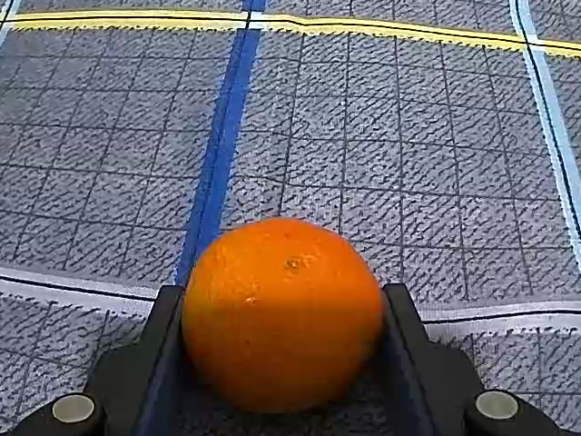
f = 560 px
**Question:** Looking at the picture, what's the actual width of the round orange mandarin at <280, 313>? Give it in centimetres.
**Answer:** Best guess: 3.9 cm.

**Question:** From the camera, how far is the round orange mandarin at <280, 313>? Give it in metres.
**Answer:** 0.096 m or so.

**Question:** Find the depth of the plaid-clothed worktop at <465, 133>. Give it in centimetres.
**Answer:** Estimated at 16.2 cm.

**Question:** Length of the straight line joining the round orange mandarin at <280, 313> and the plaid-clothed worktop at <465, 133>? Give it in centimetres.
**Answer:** They're about 9.3 cm apart.

